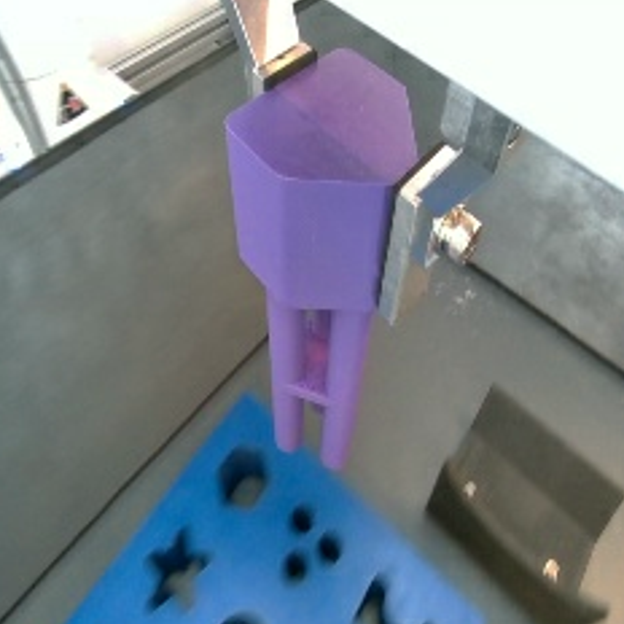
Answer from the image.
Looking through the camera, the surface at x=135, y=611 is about 291 millimeters away.
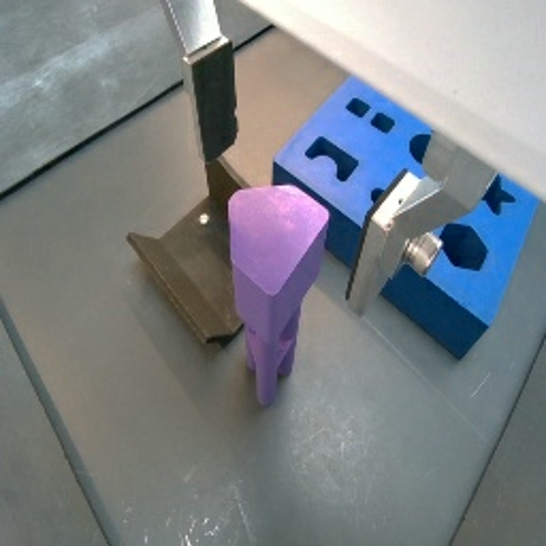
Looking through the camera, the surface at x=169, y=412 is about 282 millimeters away.
